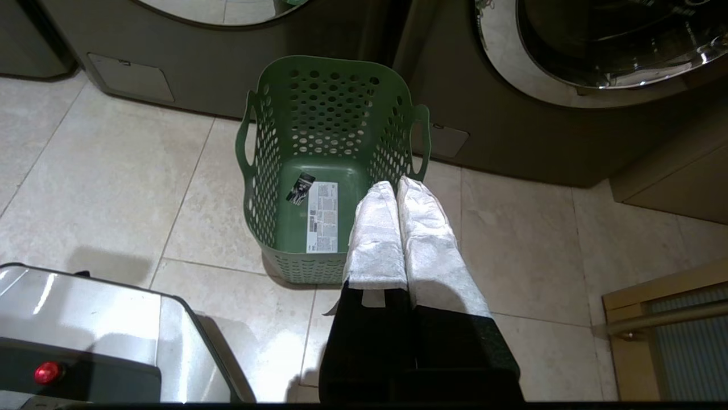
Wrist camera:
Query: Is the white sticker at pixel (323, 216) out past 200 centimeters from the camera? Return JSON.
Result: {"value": false}
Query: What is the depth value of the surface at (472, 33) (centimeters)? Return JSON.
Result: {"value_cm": 64.9}
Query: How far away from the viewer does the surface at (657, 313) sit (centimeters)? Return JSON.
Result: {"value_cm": 70.4}
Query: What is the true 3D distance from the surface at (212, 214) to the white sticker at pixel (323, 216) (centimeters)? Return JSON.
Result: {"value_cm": 25.5}
